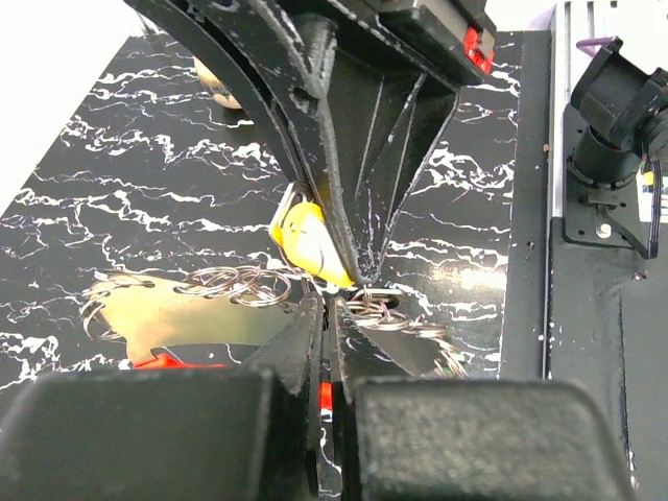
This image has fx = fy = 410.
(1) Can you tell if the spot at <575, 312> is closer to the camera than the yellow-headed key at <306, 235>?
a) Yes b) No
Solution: b
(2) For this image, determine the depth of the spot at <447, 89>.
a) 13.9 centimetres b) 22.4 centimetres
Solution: a
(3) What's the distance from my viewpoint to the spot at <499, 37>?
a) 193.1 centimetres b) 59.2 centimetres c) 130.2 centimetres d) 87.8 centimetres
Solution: b
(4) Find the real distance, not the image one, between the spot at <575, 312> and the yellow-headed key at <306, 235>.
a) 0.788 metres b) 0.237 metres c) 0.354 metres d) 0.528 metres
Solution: c
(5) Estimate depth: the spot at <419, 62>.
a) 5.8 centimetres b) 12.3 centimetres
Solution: b
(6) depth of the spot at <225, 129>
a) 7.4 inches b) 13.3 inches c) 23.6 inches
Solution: c
